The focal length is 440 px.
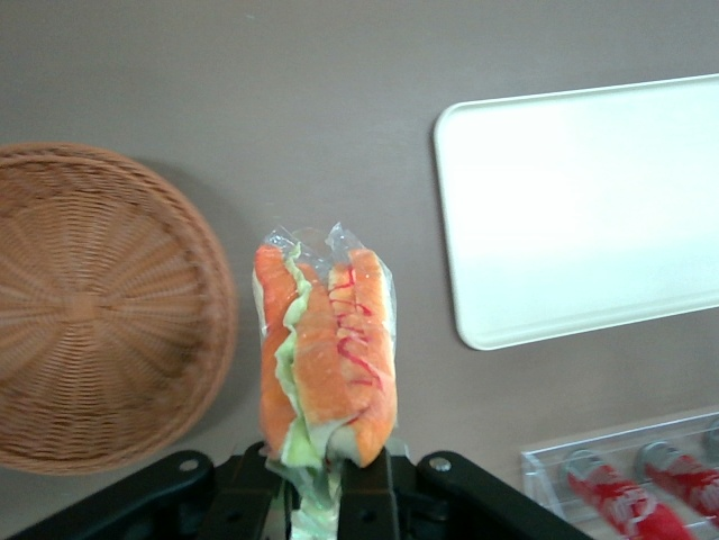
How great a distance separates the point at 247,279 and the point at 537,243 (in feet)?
1.037

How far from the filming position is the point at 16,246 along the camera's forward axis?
40.1 cm

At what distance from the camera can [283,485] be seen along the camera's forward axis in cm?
11.0

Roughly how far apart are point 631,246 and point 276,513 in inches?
20.61

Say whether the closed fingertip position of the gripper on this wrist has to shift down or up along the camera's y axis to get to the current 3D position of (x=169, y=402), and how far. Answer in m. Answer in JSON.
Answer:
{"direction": "down", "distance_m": 0.069}

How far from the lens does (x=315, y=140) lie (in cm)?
44.3

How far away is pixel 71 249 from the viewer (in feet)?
1.330

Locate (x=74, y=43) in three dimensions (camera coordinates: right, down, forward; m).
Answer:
(-0.269, -0.217, 0.405)

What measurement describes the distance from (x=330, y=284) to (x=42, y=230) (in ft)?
1.297

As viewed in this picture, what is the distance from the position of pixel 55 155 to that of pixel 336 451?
15.08 inches

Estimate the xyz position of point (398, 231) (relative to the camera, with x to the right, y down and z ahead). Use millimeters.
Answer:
(38, -47, 463)

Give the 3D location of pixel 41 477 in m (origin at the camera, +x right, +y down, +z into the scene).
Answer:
(-0.325, 0.204, 0.439)

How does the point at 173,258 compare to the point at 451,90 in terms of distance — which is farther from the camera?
the point at 451,90

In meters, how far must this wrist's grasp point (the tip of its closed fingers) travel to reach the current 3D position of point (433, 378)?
0.339

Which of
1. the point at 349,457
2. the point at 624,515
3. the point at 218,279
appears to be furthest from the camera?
the point at 624,515

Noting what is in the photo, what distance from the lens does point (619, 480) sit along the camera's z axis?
1.468 feet

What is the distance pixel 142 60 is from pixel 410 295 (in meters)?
0.352

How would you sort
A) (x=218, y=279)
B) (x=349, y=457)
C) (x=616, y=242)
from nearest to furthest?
(x=349, y=457) → (x=218, y=279) → (x=616, y=242)

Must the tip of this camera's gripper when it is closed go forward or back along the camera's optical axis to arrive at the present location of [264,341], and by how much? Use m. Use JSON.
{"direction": "back", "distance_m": 0.030}

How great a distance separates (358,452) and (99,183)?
15.35 inches

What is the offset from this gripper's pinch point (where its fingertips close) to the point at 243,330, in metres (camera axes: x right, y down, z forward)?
(-0.111, 0.004, 0.286)

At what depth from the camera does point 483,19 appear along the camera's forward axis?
453mm

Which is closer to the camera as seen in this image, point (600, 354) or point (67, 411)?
point (67, 411)

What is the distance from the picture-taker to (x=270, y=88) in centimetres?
43.2

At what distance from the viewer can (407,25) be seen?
17.47 inches

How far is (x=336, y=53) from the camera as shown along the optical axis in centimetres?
43.7

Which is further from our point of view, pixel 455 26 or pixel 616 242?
pixel 616 242
